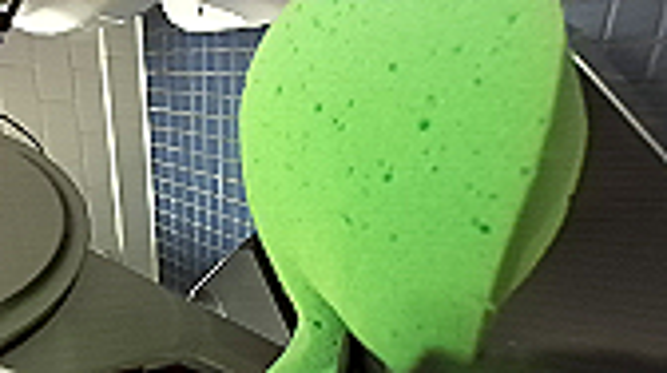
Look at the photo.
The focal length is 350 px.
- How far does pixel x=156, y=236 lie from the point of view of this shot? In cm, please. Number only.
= 117.3
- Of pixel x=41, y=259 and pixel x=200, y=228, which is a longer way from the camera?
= pixel x=200, y=228
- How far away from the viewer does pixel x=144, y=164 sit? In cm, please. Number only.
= 111.9
